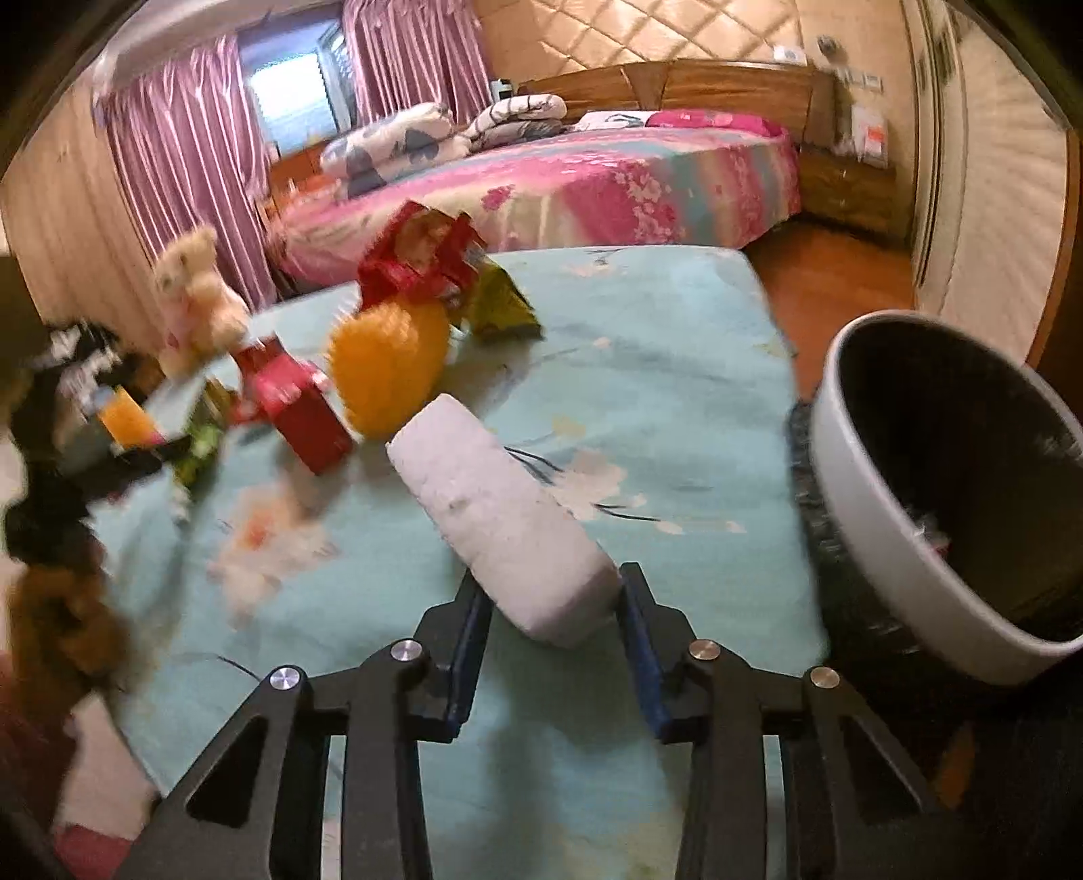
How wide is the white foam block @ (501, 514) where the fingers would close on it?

About 2.8cm.

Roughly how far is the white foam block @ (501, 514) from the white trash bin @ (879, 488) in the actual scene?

About 11.6cm.

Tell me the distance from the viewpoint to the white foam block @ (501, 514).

About 10.2cm.

